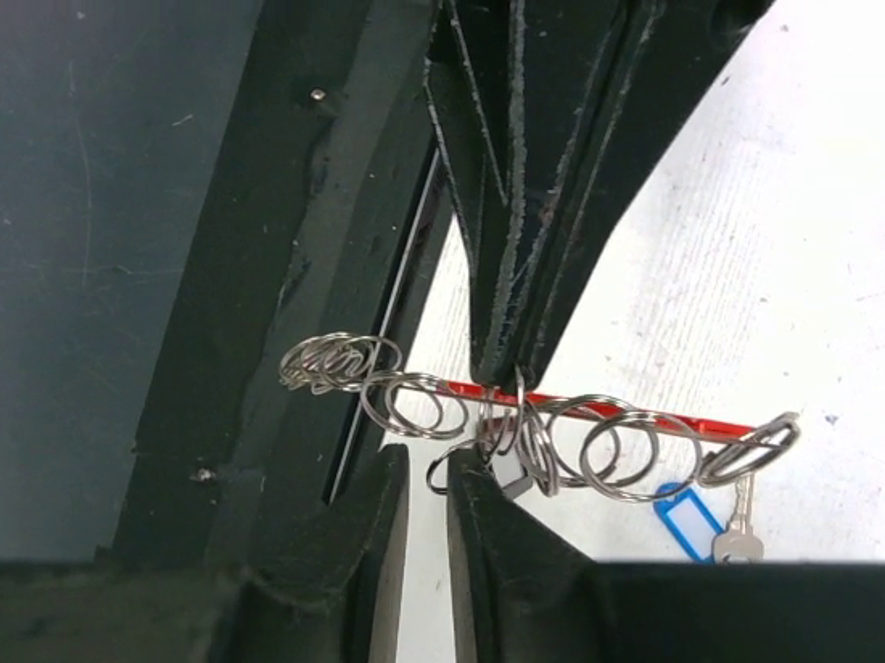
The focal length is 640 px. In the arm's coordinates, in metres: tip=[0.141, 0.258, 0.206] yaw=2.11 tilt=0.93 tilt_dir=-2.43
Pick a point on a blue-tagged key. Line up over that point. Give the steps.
Blue-tagged key: pixel (684, 523)
Spot straight below the gripper: (513, 435)
Offset right in the picture ≈ 0.089 m
Offset up in the picture ≈ -0.045 m
Picture right, in the arm's axes = (cos(yaw), sin(yaw)) = (cos(2.11), sin(2.11)) = (-0.513, 0.858)
Picture up, in the arm's axes = (-sin(yaw), cos(yaw)) = (-0.858, -0.513)
Move = offset right · picture right + offset up · picture up = 0.089 · (-0.513, 0.858) + (-0.045) · (-0.858, -0.513) = (-0.007, 0.099) m
Target = tip + move = (0.141, 0.258) + (-0.007, 0.099) = (0.134, 0.357) m
Length of the move = √((-0.007)² + 0.099²) = 0.099 m
Already lined up (within 0.02 m)? 0.099 ≥ 0.02, so no
